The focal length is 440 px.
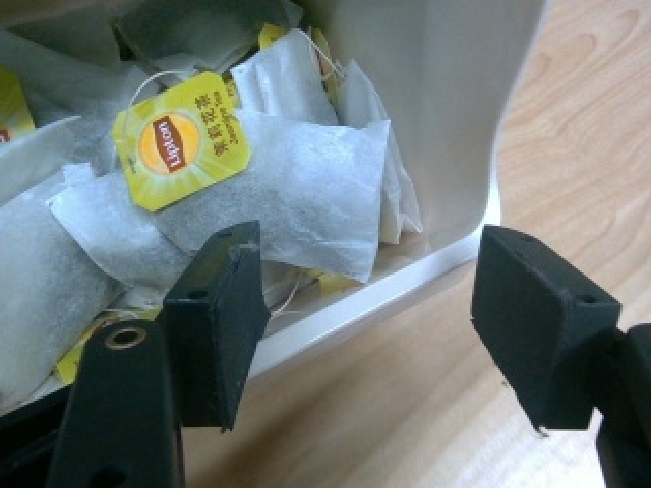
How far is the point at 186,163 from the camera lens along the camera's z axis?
112 millimetres

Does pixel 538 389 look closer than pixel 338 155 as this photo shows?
Yes

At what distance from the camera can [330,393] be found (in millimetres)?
151

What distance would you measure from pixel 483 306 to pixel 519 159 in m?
0.139

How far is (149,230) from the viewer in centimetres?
11.3

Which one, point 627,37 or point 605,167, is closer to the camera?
point 605,167

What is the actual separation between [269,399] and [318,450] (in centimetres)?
2.3

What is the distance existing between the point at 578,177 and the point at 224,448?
0.633 feet

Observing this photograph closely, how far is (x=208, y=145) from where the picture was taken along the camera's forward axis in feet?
0.369

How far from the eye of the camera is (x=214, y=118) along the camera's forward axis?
0.370ft

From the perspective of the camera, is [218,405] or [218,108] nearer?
[218,405]

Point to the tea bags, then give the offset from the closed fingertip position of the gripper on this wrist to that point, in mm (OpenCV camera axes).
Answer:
(306, 192), offset (-16, -22, 11)

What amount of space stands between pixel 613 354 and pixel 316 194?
80mm

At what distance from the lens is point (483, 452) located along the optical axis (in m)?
0.144

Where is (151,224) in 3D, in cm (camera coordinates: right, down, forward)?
(-4.4, -0.5, 11.3)

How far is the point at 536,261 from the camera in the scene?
8.4 cm

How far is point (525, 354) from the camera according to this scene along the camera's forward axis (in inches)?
3.23

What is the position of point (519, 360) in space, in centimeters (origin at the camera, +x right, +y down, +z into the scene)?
(3.7, 2.3, 8.4)
